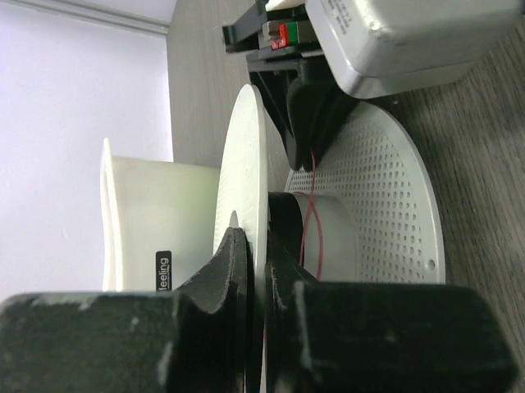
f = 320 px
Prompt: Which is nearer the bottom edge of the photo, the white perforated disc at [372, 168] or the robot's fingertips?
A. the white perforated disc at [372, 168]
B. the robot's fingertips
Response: B

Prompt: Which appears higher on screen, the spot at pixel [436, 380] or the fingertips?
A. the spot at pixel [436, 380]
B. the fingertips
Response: B

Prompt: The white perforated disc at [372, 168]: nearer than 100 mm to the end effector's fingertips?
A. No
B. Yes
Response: B

